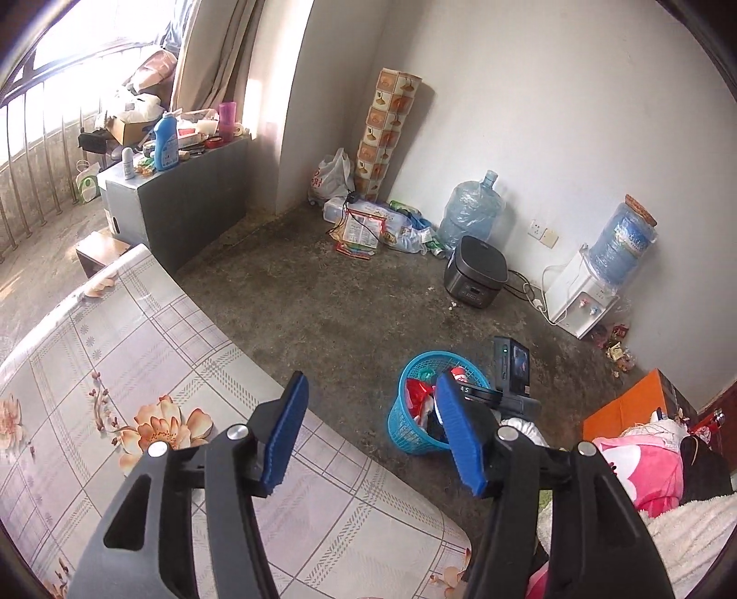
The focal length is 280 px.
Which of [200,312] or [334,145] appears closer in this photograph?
[200,312]

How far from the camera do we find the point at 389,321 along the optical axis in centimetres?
99.8

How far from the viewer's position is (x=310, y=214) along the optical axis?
1.332 meters

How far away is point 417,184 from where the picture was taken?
1.456 meters

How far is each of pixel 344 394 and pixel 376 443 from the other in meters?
0.168

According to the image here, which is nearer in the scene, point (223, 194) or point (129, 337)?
point (129, 337)

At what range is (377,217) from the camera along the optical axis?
4.123 feet

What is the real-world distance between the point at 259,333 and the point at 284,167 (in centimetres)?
75.2

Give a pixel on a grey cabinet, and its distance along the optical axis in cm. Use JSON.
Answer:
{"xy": [184, 198], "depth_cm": 76.5}

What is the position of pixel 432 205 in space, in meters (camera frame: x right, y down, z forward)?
(0.362, -0.589, 1.494)

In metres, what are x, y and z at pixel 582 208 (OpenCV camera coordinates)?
(1.093, -0.520, 1.072)

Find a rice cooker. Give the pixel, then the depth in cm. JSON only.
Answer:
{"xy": [475, 272], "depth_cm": 102.5}

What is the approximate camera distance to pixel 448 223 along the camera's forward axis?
1.304 meters

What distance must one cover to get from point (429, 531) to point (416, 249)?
1.213m

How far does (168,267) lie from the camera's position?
833mm

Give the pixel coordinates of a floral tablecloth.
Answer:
(115, 378)

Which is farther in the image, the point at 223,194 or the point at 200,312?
the point at 223,194

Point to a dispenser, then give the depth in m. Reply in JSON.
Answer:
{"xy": [583, 300], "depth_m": 1.121}

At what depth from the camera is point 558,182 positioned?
3.513 ft

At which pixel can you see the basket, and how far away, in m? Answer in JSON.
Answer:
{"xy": [403, 424], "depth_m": 0.589}

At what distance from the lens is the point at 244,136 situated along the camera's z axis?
3.030ft

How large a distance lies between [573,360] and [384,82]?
5.239ft
